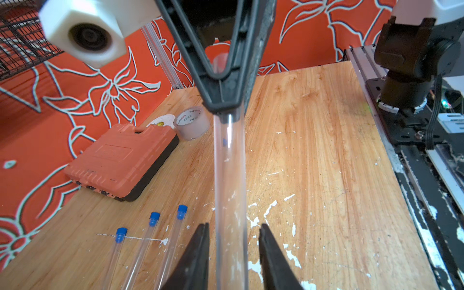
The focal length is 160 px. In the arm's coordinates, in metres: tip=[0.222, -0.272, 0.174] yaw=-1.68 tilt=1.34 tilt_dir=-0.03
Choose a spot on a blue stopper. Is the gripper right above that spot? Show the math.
Blue stopper: pixel (182, 207)
Where the gripper would land: (277, 287)
Offset right in the image ~ -0.148 m
Offset up in the image ~ 0.110 m
Image right, in the arm's axes = (cos(yaw), sin(yaw)) = (cos(-1.68), sin(-1.68)) = (-0.109, -0.994)
Image up, in the arm's axes = (-sin(yaw), cos(yaw)) = (0.994, -0.109)
Move = offset right * image right + offset up * image up = -0.148 * (-0.109, -0.994) + 0.110 * (0.994, -0.109) = (0.125, 0.135) m
New position = tip + move = (0.222, -0.272) + (0.125, 0.135) = (0.347, -0.137) m
Distance to move = sqrt(0.125**2 + 0.135**2) = 0.184 m
Lined up (within 0.02 m)? 0.184 >= 0.02, so no
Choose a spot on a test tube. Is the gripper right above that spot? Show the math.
Test tube: pixel (139, 261)
Where the gripper would land: (277, 287)
Offset right in the image ~ -0.218 m
Offset up in the image ~ 0.041 m
Image right, in the arm's axes = (cos(yaw), sin(yaw)) = (cos(-1.68), sin(-1.68)) = (-0.109, -0.994)
Image up, in the arm's axes = (-sin(yaw), cos(yaw)) = (0.994, -0.109)
Move = offset right * image right + offset up * image up = -0.218 * (-0.109, -0.994) + 0.041 * (0.994, -0.109) = (0.065, 0.212) m
New position = tip + move = (0.222, -0.272) + (0.065, 0.212) = (0.287, -0.060) m
Distance to move = sqrt(0.065**2 + 0.212**2) = 0.222 m
Lined up (within 0.02 m)? 0.222 >= 0.02, so no
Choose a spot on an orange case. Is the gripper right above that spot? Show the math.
Orange case: pixel (116, 166)
Where the gripper would land: (277, 287)
Offset right in the image ~ -0.318 m
Offset up in the image ~ 0.207 m
Image right, in the arm's axes = (cos(yaw), sin(yaw)) = (cos(-1.68), sin(-1.68)) = (-0.109, -0.994)
Image up, in the arm's axes = (-sin(yaw), cos(yaw)) = (0.994, -0.109)
Move = offset right * image right + offset up * image up = -0.318 * (-0.109, -0.994) + 0.207 * (0.994, -0.109) = (0.240, 0.294) m
New position = tip + move = (0.222, -0.272) + (0.240, 0.294) = (0.462, 0.022) m
Distance to move = sqrt(0.240**2 + 0.294**2) = 0.380 m
Lined up (within 0.02 m)? 0.380 >= 0.02, so no
